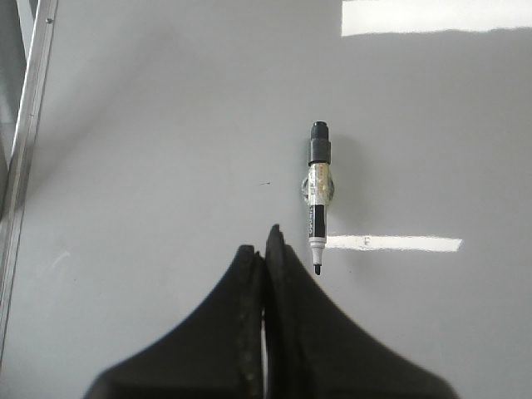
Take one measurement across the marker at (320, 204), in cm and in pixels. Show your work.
Physical span ≈ 12.9 cm
Edge pixels: (320, 121), (320, 265)
Span in the image = 265 − 121 = 144 px
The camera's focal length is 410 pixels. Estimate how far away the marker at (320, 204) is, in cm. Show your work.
Distance from the camera = focal length × physical span ÷ span in the image = 410 × 12.9 ÷ 144 = 36.7 cm
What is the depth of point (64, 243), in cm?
38.0
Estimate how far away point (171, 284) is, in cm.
37.0
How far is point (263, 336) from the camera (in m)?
0.106
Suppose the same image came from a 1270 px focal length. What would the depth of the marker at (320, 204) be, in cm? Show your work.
Distance from the camera = focal length × physical span ÷ span in the image = 1270 × 12.9 ÷ 144 = 113.8 cm
